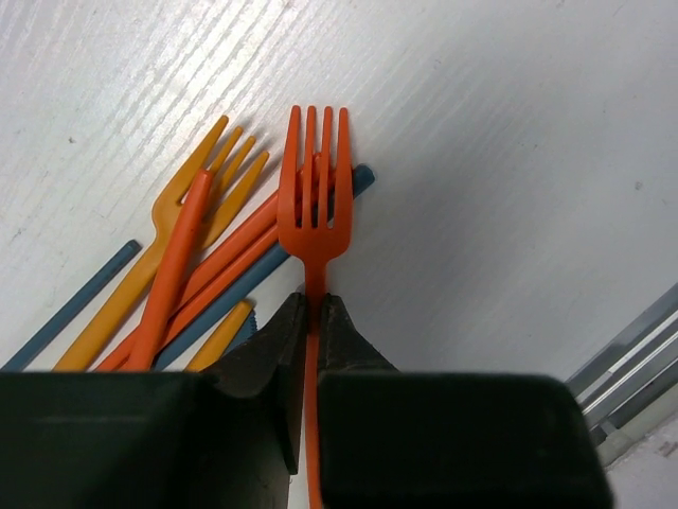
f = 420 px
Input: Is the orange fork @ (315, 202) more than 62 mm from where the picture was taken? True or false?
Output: true
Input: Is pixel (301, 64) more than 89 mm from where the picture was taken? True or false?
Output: true
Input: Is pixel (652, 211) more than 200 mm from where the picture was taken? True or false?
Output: false
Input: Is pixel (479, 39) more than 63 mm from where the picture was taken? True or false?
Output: true
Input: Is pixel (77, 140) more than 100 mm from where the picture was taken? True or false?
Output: true
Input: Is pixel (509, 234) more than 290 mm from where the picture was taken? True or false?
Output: false
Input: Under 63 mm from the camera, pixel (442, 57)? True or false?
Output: false
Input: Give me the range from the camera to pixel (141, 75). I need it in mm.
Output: 124
